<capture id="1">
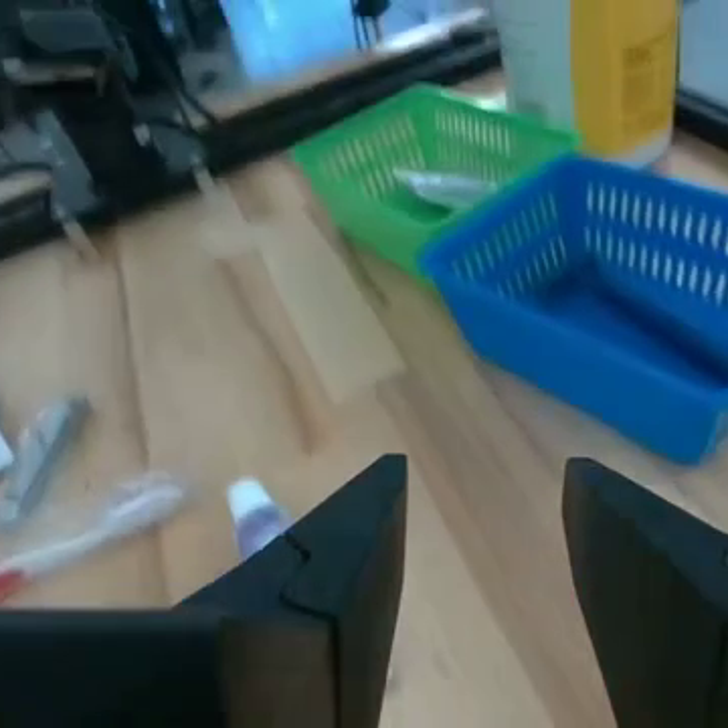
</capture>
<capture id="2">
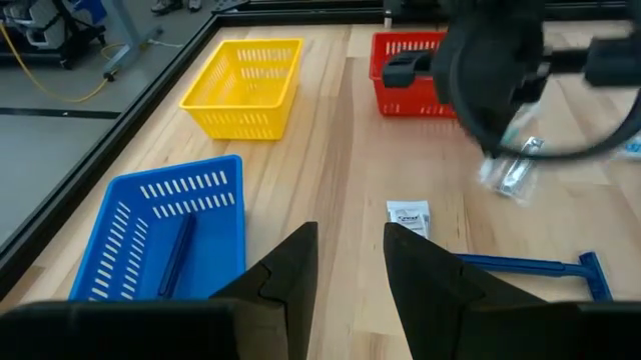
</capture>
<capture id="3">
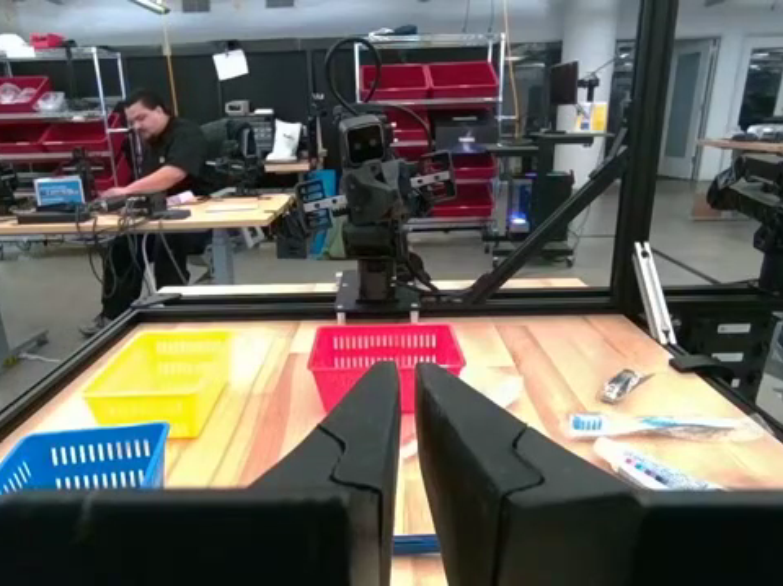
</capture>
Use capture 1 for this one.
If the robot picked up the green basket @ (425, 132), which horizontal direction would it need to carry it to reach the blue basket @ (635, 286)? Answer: Right.
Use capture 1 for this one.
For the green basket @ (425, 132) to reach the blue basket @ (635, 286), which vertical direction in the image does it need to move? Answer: Down.
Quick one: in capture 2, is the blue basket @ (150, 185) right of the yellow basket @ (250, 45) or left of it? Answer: Left.
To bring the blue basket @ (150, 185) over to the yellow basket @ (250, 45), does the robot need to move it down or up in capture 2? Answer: Up.
